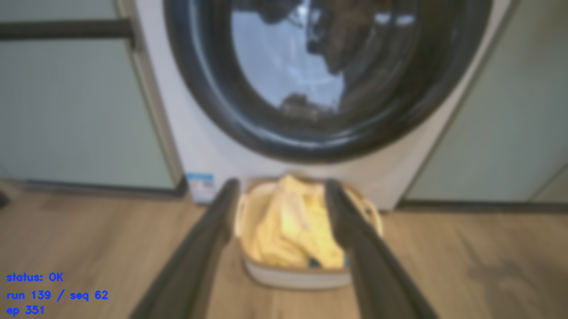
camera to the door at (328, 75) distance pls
about 41.8 centimetres
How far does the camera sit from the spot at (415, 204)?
about 67.0 centimetres
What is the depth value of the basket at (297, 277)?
about 41.8 centimetres
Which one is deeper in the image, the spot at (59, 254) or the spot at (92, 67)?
the spot at (59, 254)
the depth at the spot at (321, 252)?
about 45.9 centimetres
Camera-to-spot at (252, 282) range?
about 51.7 centimetres
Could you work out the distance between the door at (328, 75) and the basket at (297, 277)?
about 39.7 centimetres
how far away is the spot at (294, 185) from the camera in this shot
about 50.4 centimetres
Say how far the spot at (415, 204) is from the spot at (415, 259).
about 16.9 centimetres
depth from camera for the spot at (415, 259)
about 57.5 centimetres
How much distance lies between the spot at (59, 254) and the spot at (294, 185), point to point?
about 67.2 centimetres
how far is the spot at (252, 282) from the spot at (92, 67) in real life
about 56.7 centimetres
